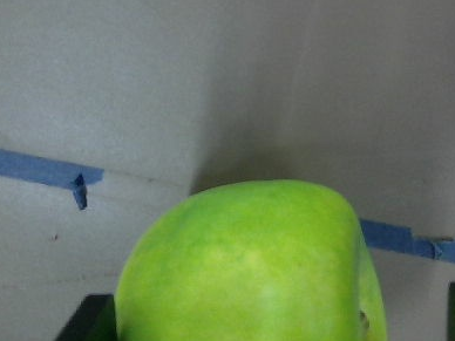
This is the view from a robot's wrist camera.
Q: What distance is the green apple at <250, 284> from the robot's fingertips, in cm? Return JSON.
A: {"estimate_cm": 2.2}
